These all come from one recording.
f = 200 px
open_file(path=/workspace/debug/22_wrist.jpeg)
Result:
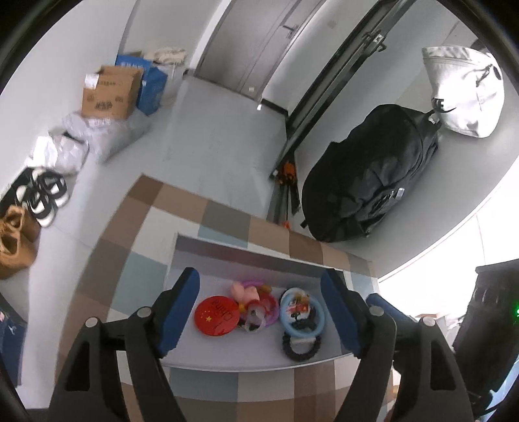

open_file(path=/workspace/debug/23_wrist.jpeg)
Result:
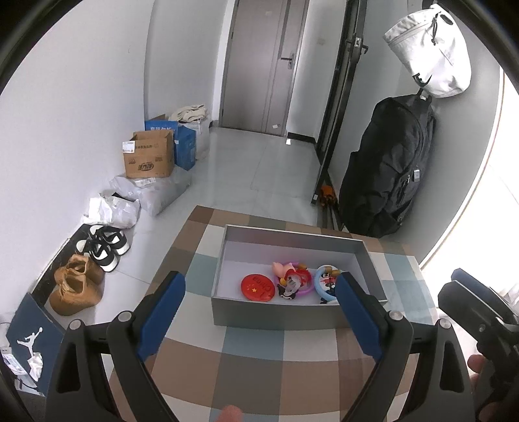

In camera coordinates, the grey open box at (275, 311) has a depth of 16 cm.
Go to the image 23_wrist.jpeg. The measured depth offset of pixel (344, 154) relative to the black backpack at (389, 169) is 71 cm.
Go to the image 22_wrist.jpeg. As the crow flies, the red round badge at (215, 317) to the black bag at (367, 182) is 41 cm.
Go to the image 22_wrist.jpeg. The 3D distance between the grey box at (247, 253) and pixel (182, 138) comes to 106 cm.
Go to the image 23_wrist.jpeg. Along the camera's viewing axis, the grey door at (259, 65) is 177 cm out.
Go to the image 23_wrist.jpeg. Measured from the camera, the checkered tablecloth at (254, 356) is 17 cm away.
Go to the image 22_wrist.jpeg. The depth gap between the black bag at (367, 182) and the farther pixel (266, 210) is 56 cm.
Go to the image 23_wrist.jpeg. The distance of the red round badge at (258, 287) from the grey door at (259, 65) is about 241 cm.
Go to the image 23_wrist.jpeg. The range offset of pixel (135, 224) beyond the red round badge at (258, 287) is 61 cm.
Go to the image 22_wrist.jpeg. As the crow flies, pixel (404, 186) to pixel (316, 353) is 41 cm.
